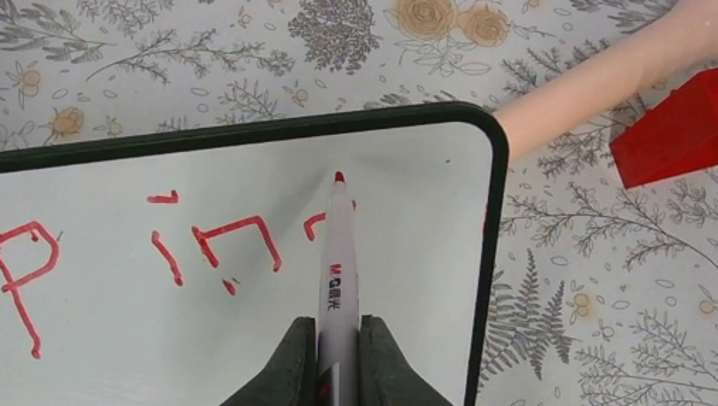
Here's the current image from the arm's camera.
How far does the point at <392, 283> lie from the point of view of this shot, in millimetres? 239 millimetres
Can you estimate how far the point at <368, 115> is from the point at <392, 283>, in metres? 0.071 metres
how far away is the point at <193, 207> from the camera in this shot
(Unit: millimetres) 207 millimetres
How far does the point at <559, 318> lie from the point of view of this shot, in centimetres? 36.6 centimetres
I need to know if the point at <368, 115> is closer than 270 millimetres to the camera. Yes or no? yes
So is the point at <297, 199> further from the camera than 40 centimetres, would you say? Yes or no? no
